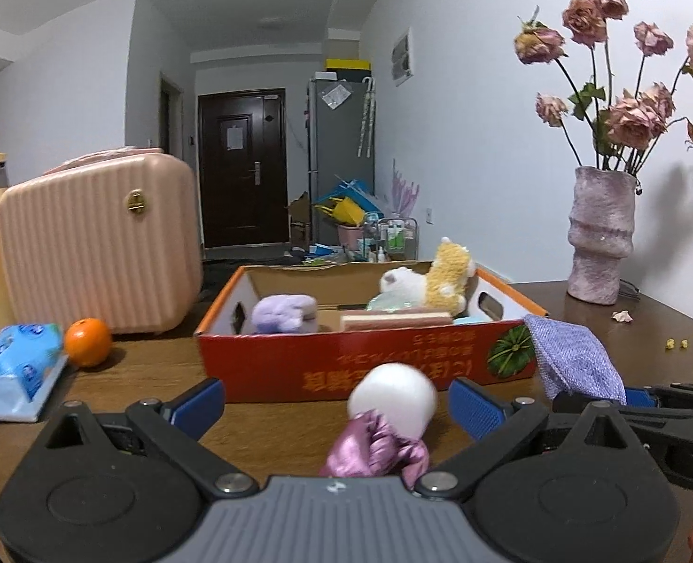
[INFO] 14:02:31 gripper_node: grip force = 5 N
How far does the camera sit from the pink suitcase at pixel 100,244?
Approximately 352 millimetres
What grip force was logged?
The logged grip force was 5 N.
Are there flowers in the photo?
Yes, there are pink flowers on the right.
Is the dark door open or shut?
Shut
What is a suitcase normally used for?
Carrying belongings when travelling
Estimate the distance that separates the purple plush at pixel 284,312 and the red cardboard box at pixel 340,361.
Approximately 90 millimetres
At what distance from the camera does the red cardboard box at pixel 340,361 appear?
Approximately 286 millimetres
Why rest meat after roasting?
Resting lets the juices settle back into the meat so it stays moist when cut.
